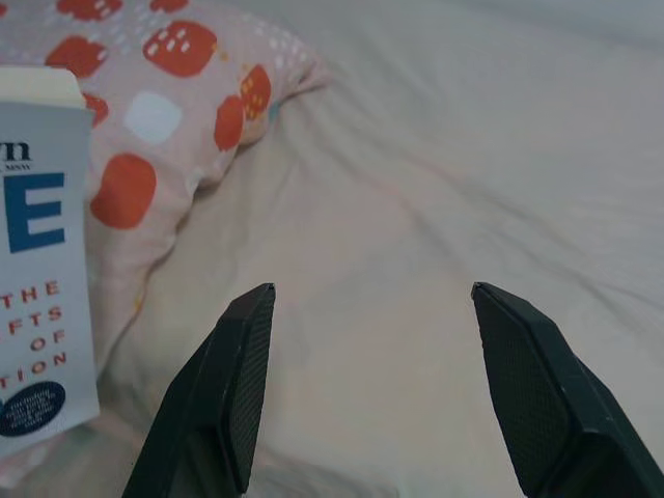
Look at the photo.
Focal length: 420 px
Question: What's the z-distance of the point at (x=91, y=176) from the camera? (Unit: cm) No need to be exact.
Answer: About 35 cm

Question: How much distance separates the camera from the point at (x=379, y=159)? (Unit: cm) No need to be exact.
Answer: About 55 cm

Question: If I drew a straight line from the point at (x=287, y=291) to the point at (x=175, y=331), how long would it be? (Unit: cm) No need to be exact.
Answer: About 11 cm

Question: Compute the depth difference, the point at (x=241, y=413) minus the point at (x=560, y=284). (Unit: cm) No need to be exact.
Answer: About -38 cm

